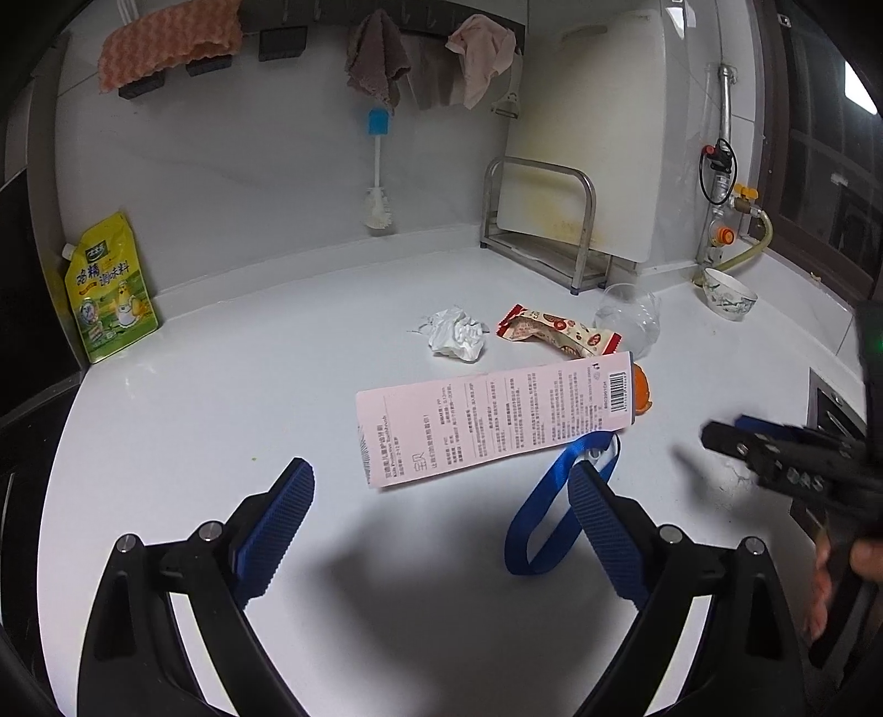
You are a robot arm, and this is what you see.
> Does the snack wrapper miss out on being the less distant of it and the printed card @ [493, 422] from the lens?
yes
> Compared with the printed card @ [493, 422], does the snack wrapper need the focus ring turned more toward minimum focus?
no
